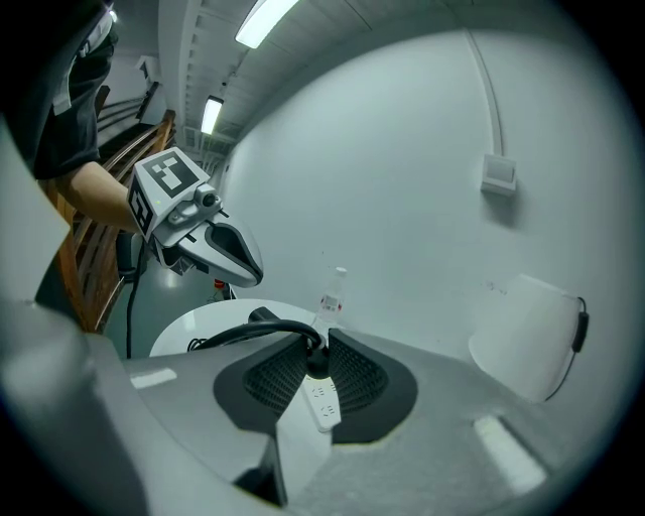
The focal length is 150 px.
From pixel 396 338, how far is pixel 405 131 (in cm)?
65.9

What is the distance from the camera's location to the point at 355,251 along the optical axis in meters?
0.520

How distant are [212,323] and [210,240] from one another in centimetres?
34.6

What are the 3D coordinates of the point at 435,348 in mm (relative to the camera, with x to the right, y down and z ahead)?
(310, 250, 323)

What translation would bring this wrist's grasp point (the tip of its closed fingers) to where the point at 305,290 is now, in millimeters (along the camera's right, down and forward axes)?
(-70, 106, 593)

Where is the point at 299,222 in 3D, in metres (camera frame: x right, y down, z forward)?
(-0.112, -0.172, 0.745)

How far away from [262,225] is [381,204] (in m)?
0.872

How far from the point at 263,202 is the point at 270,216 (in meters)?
0.193

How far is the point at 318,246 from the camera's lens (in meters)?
0.646

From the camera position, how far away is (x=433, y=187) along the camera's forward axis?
341 mm

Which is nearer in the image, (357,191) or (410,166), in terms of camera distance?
(410,166)

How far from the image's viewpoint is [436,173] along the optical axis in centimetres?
33.1

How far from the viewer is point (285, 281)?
2.690 ft

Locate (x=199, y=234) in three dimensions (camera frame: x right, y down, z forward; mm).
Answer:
(-143, -26, 149)

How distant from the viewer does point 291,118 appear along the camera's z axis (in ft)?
2.870

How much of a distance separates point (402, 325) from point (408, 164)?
18.93 inches

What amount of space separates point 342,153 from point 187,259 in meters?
0.648

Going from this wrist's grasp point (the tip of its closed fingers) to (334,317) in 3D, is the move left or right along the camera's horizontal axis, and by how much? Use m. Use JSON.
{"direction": "right", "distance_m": 0.041}

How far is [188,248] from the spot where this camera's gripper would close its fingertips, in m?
0.153

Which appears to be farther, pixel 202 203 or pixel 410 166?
pixel 410 166

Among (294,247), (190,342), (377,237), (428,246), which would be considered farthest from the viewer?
(294,247)

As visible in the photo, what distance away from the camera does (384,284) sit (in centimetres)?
44.5

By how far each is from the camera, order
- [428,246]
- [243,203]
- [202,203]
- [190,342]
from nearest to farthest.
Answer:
[202,203] → [190,342] → [428,246] → [243,203]

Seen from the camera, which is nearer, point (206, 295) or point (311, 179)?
point (311, 179)

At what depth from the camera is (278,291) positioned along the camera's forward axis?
0.873 m

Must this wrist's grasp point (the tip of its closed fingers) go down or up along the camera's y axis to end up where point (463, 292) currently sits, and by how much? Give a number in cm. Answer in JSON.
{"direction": "down", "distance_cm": 3.6}

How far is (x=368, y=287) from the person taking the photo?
18.98 inches
